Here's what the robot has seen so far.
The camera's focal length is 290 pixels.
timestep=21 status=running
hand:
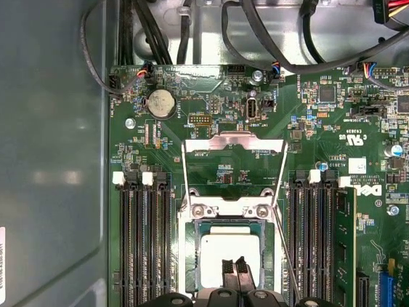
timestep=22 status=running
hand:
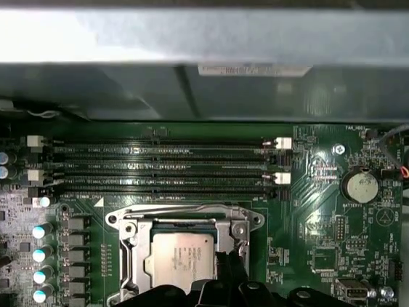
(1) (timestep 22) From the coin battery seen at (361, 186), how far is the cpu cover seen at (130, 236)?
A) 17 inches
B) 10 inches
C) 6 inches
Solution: C
